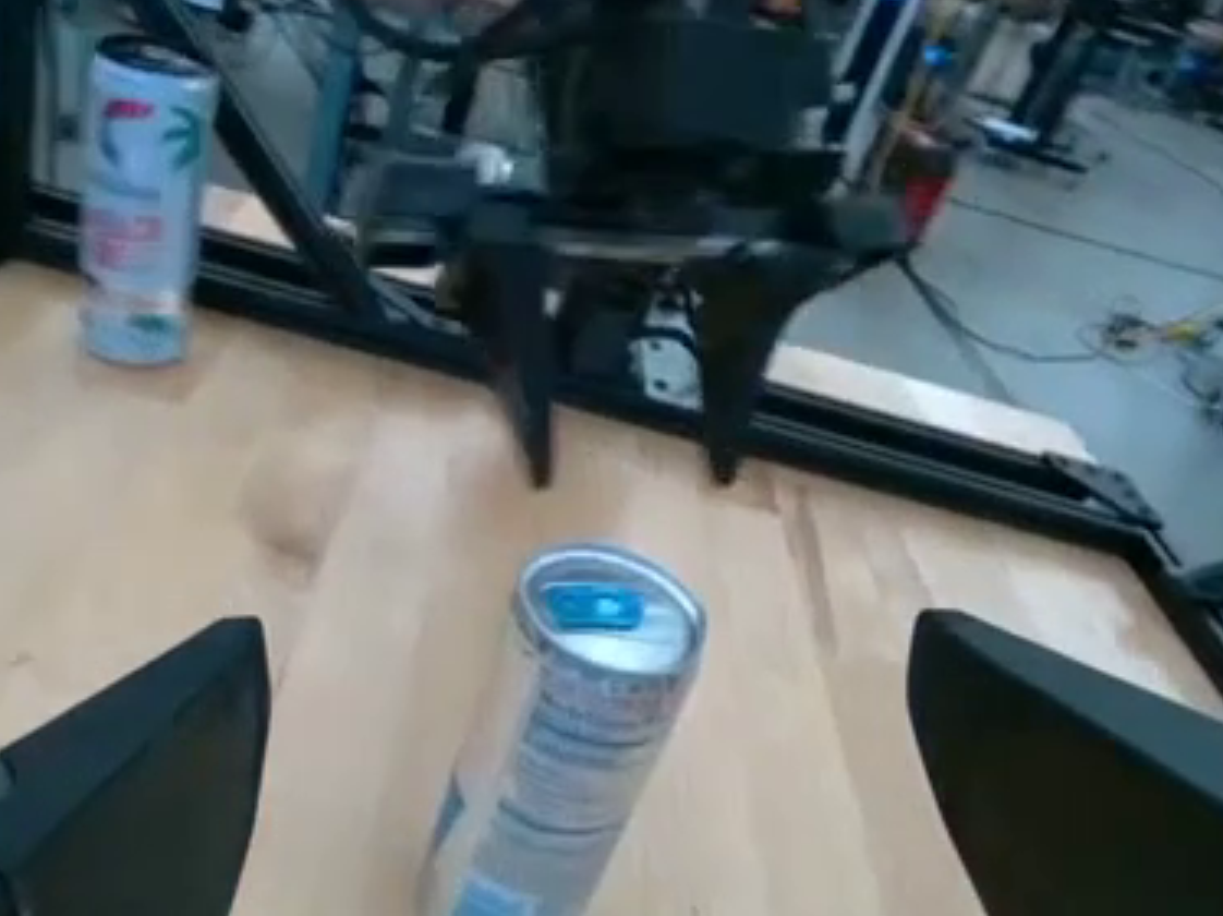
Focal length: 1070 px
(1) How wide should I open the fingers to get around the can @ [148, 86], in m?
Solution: 0.056 metres.
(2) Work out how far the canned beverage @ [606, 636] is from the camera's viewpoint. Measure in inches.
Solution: 10.3 inches.
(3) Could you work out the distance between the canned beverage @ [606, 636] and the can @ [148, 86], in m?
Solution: 0.351 metres.
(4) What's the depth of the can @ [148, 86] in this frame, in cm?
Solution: 47.3 centimetres.
